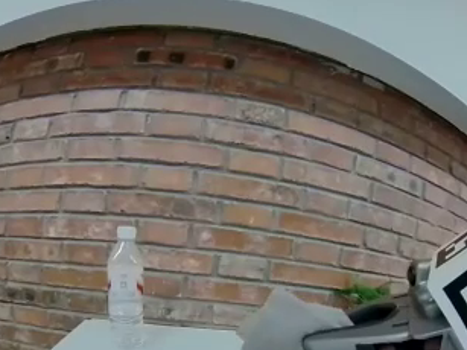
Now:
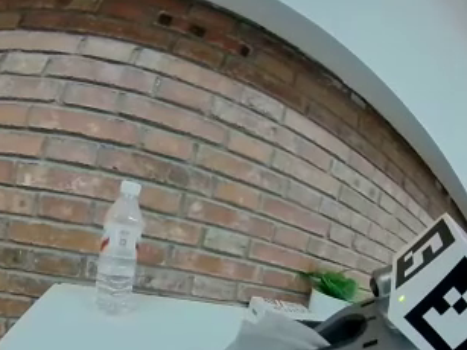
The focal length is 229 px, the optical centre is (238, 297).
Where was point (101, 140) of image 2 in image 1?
[106, 187]
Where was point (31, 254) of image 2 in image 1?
[64, 295]
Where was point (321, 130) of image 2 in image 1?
[335, 125]
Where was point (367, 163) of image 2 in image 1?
[400, 152]
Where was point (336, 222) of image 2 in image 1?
[373, 227]
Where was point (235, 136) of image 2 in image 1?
[235, 154]
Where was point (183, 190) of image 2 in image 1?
[189, 221]
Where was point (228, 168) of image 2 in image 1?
[234, 189]
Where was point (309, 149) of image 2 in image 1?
[324, 150]
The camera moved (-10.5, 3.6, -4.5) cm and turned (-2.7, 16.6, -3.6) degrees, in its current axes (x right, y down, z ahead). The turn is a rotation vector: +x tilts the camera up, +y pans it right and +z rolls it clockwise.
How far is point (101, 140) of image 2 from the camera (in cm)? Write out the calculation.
Same point in image 1: (106, 187)
Lens distortion: too large to triangulate
Depth ≈ 36.7 cm
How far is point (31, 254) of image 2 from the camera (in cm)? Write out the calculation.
Same point in image 1: (64, 295)
Lens distortion: too large to triangulate
Depth ≈ 38.6 cm
